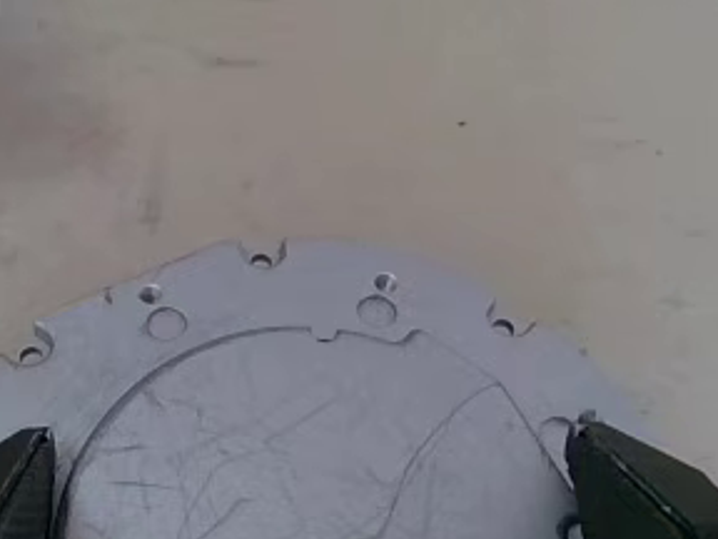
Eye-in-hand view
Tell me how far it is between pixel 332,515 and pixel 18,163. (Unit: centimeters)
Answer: 10.7 centimetres
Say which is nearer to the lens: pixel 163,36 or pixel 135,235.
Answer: Pixel 135,235
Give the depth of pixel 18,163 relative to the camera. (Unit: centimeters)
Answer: 17.7 centimetres
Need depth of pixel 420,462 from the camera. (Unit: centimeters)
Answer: 10.6 centimetres
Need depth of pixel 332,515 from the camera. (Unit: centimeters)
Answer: 10.1 centimetres
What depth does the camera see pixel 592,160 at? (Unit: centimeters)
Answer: 19.6 centimetres
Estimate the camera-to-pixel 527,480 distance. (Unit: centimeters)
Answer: 10.8 centimetres
